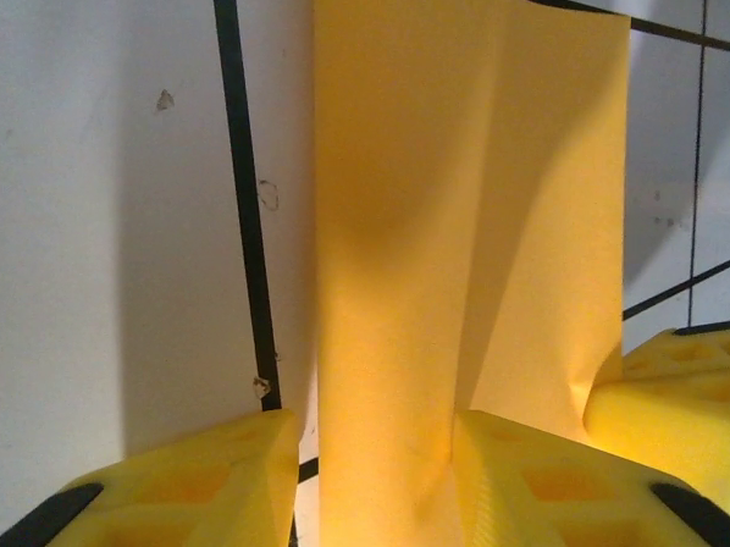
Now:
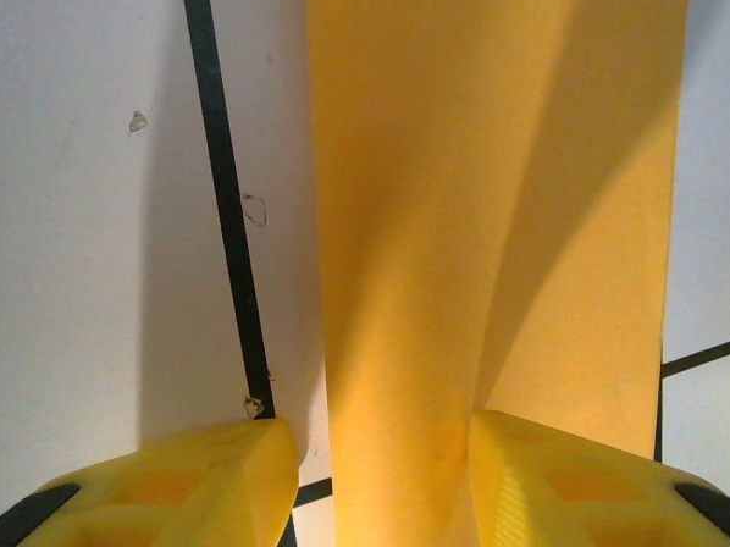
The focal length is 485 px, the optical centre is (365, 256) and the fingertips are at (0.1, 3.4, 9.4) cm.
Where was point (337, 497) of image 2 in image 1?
[326, 487]
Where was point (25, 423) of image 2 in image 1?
[32, 416]
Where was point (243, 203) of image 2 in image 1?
[258, 187]
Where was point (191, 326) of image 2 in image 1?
[207, 307]
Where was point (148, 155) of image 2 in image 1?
[173, 134]
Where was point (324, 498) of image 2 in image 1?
[311, 478]
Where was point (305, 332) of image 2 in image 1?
[309, 315]
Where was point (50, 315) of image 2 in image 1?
[65, 299]
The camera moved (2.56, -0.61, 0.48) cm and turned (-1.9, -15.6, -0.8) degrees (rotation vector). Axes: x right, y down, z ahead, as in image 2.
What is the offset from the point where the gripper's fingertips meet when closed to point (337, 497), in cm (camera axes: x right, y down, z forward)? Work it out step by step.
In image 1: (326, 487)
Lens distortion: small
With the camera's turn undone = (326, 487) rotated by (1.9, 15.6, 0.8) degrees = (456, 471)
Parallax in x = 456 - 337 = 119 px
Pixels from centre = 456 - 365 = 91 px
Depth = (focal length * move right - pixels from centre * move ahead) / parallax = (485 * 2.56 - 91 * 0.48) / 119 = (1241.6 - 43.68) / 119 = 1197.92 / 119 = 10.1 cm
Right of the camera = (x - centre x) * depth / focal length = (337 - 365) * 10.1 / 485 = -0.6 cm
Down from the camera = (y - centre y) * depth / focal length = (497 - 256) * 10.1 / 485 = 5.0 cm
From the fingertips = (right, down, depth) - fingertips = (-0.6, 5.0, 10.1) - (0.1, 3.4, 9.4) = (-0.7, 1.6, 0.7) cm
Between the fingers? maybe
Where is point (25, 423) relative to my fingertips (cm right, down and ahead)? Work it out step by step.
In image 1: (32, 416)
Lens distortion: small
With the camera's turn undone = (32, 416) rotated by (1.9, 15.6, 0.8) degrees = (200, 376)
Parallax in x = 200 - 25 = 175 px
Pixels from centre = 200 - 365 = -165 px
Depth = (focal length * move right - pixels from centre * move ahead) / parallax = (485 * 2.56 - (-165) * 0.48) / 175 = (1241.6 - (-79.2)) / 175 = 1320.8 / 175 = 7.5 cm
Right of the camera = (x - centre x) * depth / focal length = (25 - 365) * 7.5 / 485 = -5.3 cm
Down from the camera = (y - centre y) * depth / focal length = (423 - 256) * 7.5 / 485 = 2.6 cm
From the fingertips = (right, down, depth) - fingertips = (-5.3, 2.6, 7.5) - (0.1, 3.4, 9.4) = (-5.4, -0.8, -1.9) cm
Between the fingers? no
